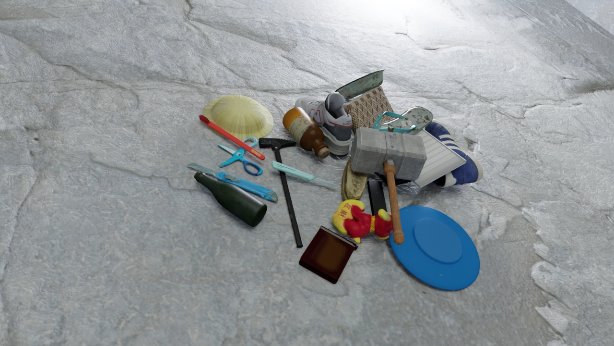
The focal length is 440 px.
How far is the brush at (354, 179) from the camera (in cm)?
107.9
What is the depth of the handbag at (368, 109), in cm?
123.3
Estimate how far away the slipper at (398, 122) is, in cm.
115.6
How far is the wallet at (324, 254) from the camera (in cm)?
91.2
